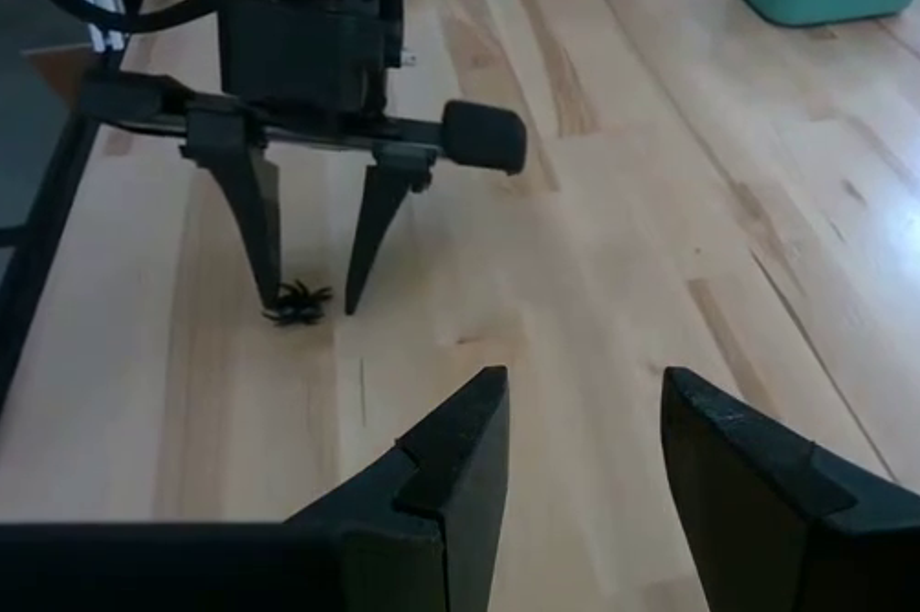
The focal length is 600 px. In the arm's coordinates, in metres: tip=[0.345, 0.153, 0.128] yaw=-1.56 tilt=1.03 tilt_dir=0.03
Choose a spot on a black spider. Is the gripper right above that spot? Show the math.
Black spider: pixel (299, 303)
Where the gripper would land: (578, 587)
Offset right in the image ≈ -0.133 m
Offset up in the image ≈ 0.128 m
Image right, in the arm's axes = (cos(yaw), sin(yaw)) = (cos(-1.56), sin(-1.56)) = (0.011, -1.000)
Image up, in the arm's axes = (-sin(yaw), cos(yaw)) = (1.000, 0.011)
Move = offset right * image right + offset up * image up = -0.133 * (0.011, -1.000) + 0.128 * (1.000, 0.011) = (0.127, 0.134) m
Goal = tip + move = (0.345, 0.153) + (0.127, 0.134) = (0.472, 0.287) m
Length of the move = sqrt(0.127^2 + 0.134^2) = 0.185 m
Lined up (within 0.02 m)? 0.185 >= 0.02, so no
